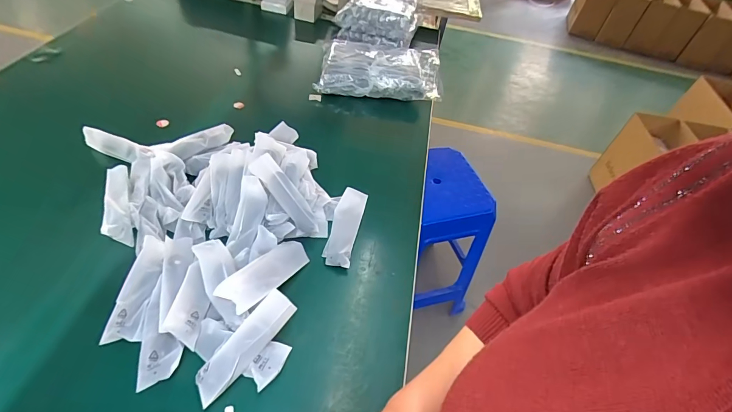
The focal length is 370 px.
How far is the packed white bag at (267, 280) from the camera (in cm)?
56.4
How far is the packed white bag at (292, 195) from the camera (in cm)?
64.0
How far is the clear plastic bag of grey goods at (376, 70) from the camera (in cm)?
102.3
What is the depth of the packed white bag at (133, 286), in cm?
53.9
